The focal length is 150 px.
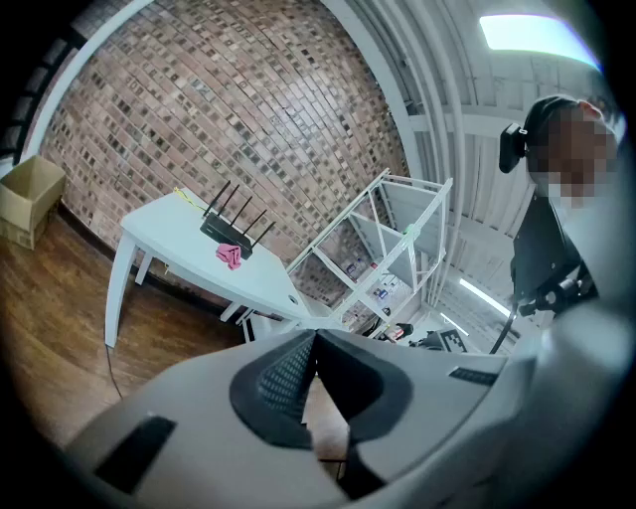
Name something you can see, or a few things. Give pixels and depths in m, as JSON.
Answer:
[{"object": "router", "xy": [227, 232], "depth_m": 0.608}]

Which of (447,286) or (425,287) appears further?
(425,287)

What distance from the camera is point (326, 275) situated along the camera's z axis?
158.8cm

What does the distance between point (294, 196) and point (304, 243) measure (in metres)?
0.398

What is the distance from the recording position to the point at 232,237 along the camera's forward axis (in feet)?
2.023

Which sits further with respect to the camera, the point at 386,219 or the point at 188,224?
the point at 386,219

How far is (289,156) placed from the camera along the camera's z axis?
88.4 centimetres

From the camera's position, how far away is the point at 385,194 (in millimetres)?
1351

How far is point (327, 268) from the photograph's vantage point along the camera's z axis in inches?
61.10

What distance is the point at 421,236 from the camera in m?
1.363

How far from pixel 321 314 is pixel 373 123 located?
1831 millimetres

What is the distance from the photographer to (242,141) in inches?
28.14

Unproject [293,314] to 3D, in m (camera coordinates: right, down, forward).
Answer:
(-0.112, 0.300, 0.678)

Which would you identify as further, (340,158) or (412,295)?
(412,295)

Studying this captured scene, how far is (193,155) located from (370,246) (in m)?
1.689

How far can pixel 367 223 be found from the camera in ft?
3.743

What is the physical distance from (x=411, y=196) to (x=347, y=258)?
2.904ft

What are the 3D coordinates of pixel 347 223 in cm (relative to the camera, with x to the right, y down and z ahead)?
(28.3, -26.9, 138.5)
